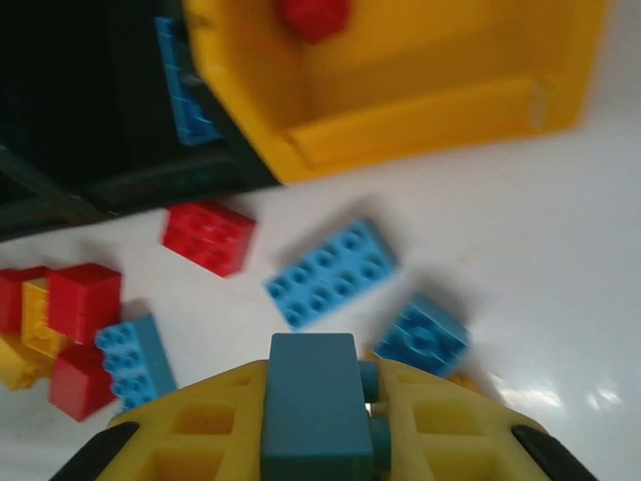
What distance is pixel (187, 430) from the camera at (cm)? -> 6.4 cm
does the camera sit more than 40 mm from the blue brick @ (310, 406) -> yes
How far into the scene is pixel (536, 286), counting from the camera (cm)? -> 17.9 cm
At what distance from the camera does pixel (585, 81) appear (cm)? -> 12.4 cm
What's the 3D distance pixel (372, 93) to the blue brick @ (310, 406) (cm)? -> 15.9 cm
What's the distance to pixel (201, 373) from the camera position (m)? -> 0.255 m
